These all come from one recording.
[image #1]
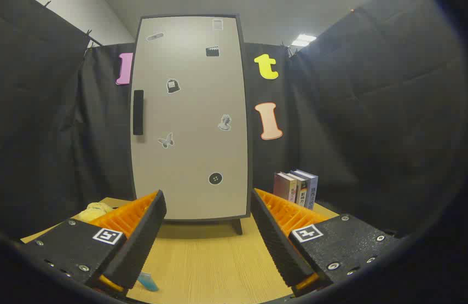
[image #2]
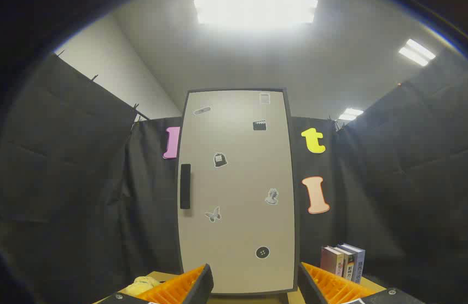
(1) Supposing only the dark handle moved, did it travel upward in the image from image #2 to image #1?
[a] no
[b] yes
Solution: [b] yes
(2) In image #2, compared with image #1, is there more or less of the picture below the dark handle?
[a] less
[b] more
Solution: [a] less
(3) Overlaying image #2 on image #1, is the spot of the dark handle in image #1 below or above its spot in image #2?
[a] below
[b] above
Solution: [b] above
